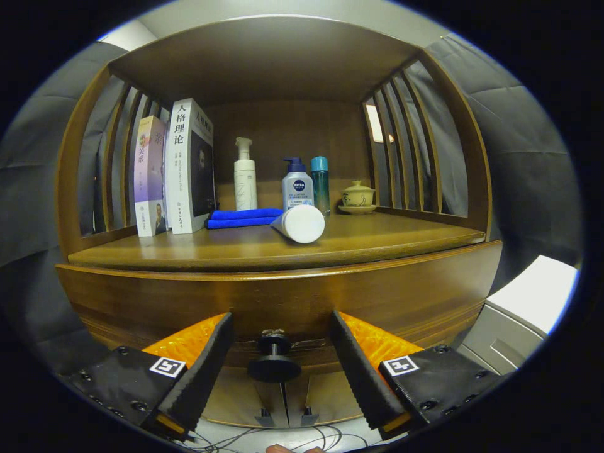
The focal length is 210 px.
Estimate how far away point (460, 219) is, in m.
0.219
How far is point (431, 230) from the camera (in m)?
0.210
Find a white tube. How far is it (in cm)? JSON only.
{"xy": [300, 224], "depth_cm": 19.0}
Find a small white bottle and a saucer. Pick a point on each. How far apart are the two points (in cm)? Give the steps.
Small white bottle: at (244, 165), depth ≈ 37.1 cm
Saucer: at (356, 209), depth ≈ 41.5 cm
Offset in the image plane ≈ 24.7 cm
Depth offset = 41.5 - 37.1 = 4.4 cm
Straight-line distance = √(offset in the image plane² + depth offset²) = √(24.7² + 4.4²) = 25.1 cm
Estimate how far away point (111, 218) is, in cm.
24.2
